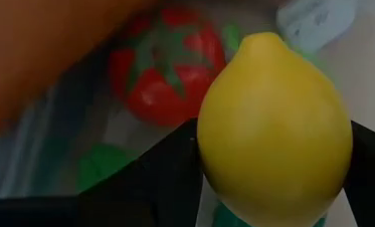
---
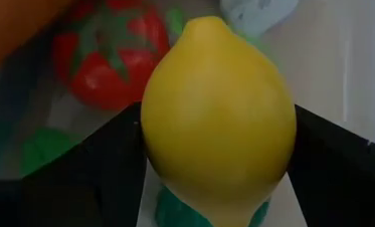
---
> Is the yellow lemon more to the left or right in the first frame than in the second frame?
Right
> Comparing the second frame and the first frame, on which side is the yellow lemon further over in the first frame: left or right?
Right
